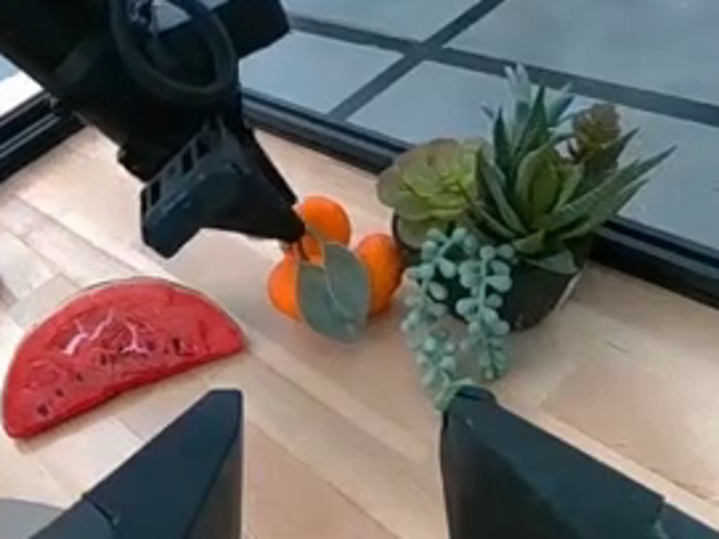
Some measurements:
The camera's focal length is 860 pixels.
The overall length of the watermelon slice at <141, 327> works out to 13.4cm.
